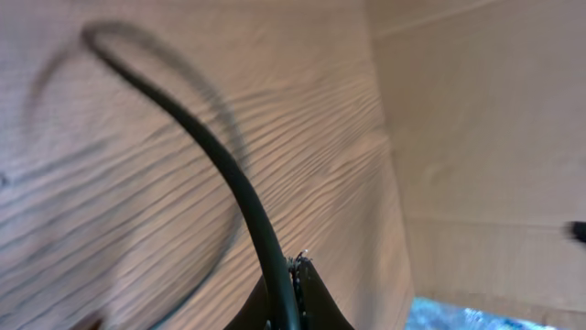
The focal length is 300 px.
distance camera to pixel (485, 66) (mm): 474
distance camera to pixel (180, 159) (mm): 223
distance camera to pixel (183, 193) (mm): 224
distance camera to pixel (60, 139) (mm): 164
distance camera to pixel (152, 217) (mm): 203
distance camera to pixel (167, 301) (mm): 209
viewer distance to pixel (483, 33) (mm): 460
line length pixel (183, 193) to pixel (485, 66) (mm): 498
